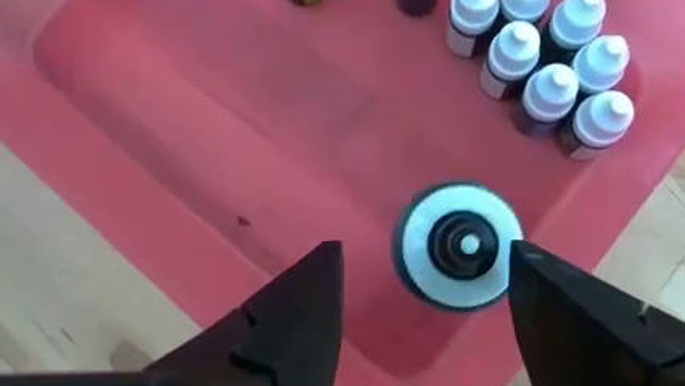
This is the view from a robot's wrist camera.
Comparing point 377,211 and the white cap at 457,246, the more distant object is point 377,211.
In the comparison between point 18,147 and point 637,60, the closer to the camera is point 637,60.
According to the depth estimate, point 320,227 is 0.221 metres from the camera.
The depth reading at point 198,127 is 0.235 metres.
